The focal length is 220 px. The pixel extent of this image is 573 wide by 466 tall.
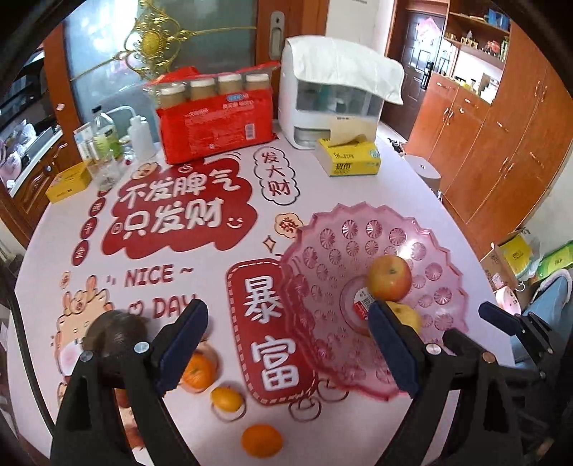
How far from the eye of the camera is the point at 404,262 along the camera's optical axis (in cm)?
27.7

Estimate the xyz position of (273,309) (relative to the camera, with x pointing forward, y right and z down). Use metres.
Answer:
(0.291, -0.016, 0.091)

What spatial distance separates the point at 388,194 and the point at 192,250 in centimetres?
42.6

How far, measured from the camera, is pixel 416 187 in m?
0.489

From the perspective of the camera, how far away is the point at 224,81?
1.276 feet

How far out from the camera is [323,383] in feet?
0.767

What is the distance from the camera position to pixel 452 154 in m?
1.360

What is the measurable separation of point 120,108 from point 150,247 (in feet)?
1.334

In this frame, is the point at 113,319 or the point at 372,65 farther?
the point at 372,65

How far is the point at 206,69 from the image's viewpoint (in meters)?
0.453

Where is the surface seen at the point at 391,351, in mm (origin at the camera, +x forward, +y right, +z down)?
(83, 48, 49)

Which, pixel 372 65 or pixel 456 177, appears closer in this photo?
pixel 372 65

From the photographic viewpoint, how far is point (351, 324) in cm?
28.1

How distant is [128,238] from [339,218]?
379 millimetres

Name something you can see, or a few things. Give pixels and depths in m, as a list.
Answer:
- red package (215, 122): 0.435 m
- white dispenser (333, 93): 0.421 m
- bowl (358, 244): 0.332 m
- apple (389, 278): 0.270 m
- pear (408, 315): 0.217 m
- dark avocado (118, 332): 0.200 m

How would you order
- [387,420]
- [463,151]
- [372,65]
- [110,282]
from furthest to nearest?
[463,151], [372,65], [110,282], [387,420]

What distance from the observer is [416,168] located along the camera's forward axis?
46.15 inches

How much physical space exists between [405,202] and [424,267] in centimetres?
20.3
